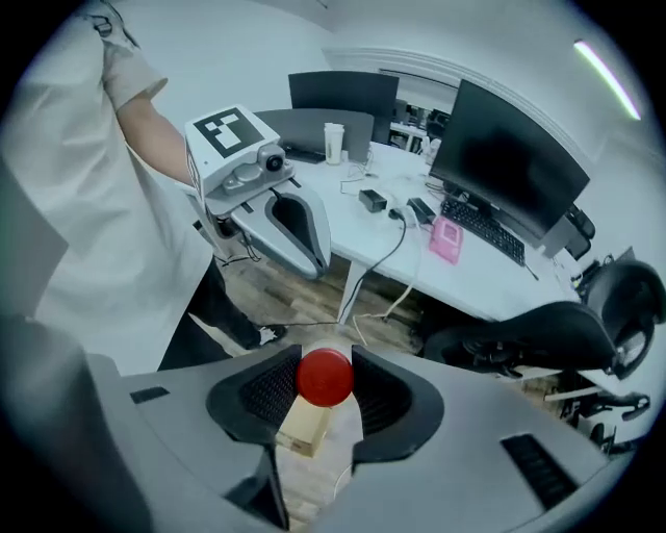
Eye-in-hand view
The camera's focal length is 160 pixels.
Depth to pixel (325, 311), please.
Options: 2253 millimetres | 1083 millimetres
1083 millimetres
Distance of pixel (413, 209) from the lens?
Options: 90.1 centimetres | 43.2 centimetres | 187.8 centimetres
43.2 centimetres
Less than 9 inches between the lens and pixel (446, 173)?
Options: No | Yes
No
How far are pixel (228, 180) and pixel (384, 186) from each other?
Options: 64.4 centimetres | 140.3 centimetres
64.4 centimetres
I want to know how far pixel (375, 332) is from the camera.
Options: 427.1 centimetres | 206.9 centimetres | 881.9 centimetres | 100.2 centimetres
100.2 centimetres
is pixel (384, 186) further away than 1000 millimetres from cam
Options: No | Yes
No
